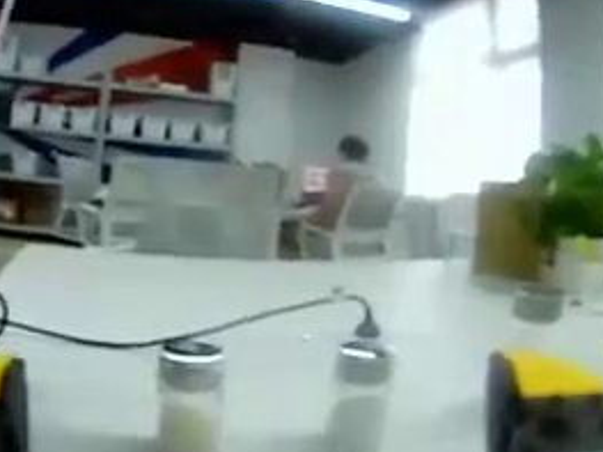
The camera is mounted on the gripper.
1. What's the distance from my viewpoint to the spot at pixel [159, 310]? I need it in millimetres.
That's 700 millimetres.
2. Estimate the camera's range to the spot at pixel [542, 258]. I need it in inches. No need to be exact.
44 inches from the camera.
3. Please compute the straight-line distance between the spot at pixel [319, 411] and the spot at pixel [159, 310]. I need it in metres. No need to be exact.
About 0.35 metres apart.
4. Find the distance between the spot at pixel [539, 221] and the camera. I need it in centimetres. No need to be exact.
The spot at pixel [539, 221] sits about 101 centimetres away.
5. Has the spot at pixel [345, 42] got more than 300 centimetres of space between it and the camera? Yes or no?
yes
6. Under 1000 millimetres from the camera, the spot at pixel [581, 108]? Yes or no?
no
